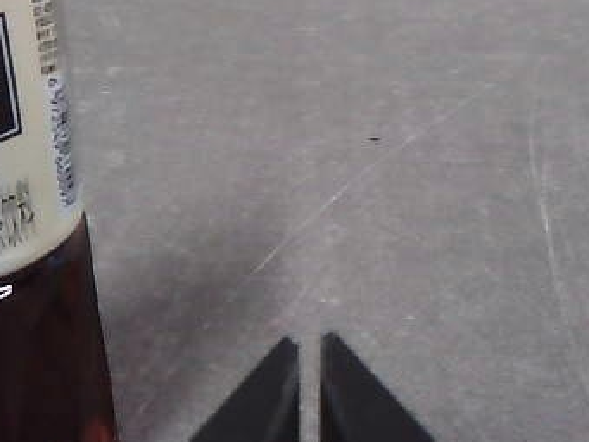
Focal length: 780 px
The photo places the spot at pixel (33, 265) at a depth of 19.1 centimeters.
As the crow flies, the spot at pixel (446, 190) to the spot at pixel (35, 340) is 26.0 centimeters.
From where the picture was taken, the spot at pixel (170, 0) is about 65.1 centimeters away.
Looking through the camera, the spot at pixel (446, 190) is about 41.2 centimeters away.
